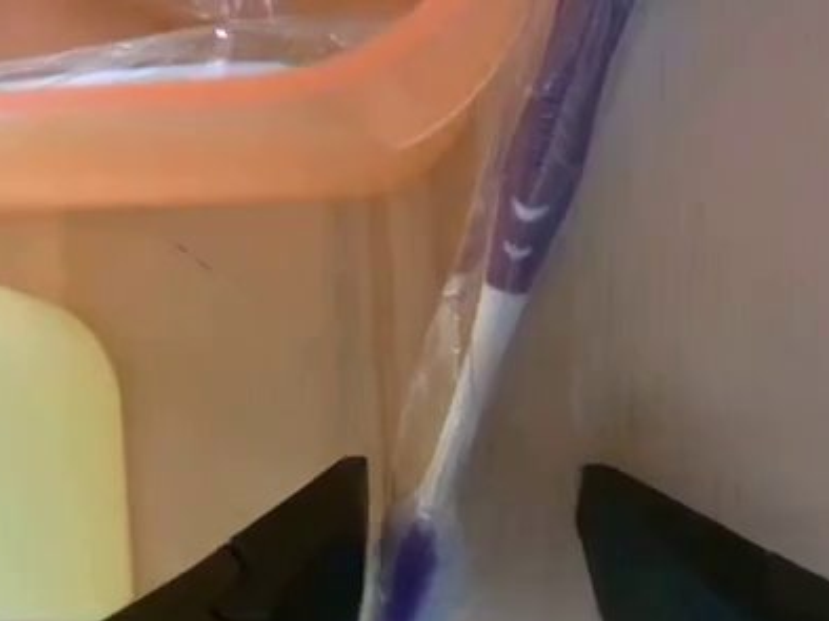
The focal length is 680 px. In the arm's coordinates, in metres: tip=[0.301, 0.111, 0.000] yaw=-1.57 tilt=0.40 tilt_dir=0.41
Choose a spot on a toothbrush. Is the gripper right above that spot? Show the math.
Toothbrush: at (470, 401)
Going straight down, the gripper lands at: (481, 503)
Gap right in the image ≈ -0.001 m
Gap up in the image ≈ 0.017 m
Image right, in the arm's axes = (cos(yaw), sin(yaw)) = (cos(-1.57), sin(-1.57)) = (0.001, -1.000)
Image up, in the arm's axes = (-sin(yaw), cos(yaw)) = (1.000, 0.001)
Move = gap right * image right + gap up * image up = -0.001 * (0.001, -1.000) + 0.017 * (1.000, 0.001) = (0.017, 0.001) m
Target = tip + move = (0.301, 0.111) + (0.017, 0.001) = (0.318, 0.112) m
Length of the move = sqrt(0.017^2 + 0.001^2) = 0.017 m
Lined up (within 0.02 m)? 0.017 < 0.02, so yes
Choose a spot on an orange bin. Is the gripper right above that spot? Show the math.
Orange bin: at (163, 148)
Going straight down, the gripper lands at: (481, 503)
Gap right in the image ≈ -0.044 m
Gap up in the image ≈ 0.053 m
Image right, in the arm's axes = (cos(yaw), sin(yaw)) = (cos(-1.57), sin(-1.57)) = (0.001, -1.000)
Image up, in the arm's axes = (-sin(yaw), cos(yaw)) = (1.000, 0.001)
Move = gap right * image right + gap up * image up = -0.044 * (0.001, -1.000) + 0.053 * (1.000, 0.001) = (0.053, 0.044) m
Target = tip + move = (0.301, 0.111) + (0.053, 0.044) = (0.354, 0.155) m
Length of the move = sqrt(0.053^2 + 0.044^2) = 0.069 m
Lined up (within 0.02 m)? 0.069 >= 0.02, so no
